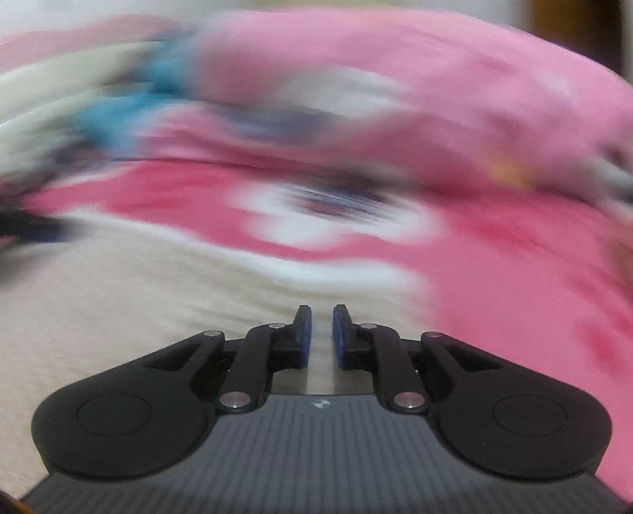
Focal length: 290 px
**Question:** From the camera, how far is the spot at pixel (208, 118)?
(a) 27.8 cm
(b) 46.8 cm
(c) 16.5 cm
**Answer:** b

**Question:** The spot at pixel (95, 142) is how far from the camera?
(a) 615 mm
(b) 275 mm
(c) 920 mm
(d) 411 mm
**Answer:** a

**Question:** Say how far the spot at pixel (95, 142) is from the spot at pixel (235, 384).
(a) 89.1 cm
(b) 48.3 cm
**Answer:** a

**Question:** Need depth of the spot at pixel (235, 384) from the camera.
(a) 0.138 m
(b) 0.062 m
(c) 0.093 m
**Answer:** b

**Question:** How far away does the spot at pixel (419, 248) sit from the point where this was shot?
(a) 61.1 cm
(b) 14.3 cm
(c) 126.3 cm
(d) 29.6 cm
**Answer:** d

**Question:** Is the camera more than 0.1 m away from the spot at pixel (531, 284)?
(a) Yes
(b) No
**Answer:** a

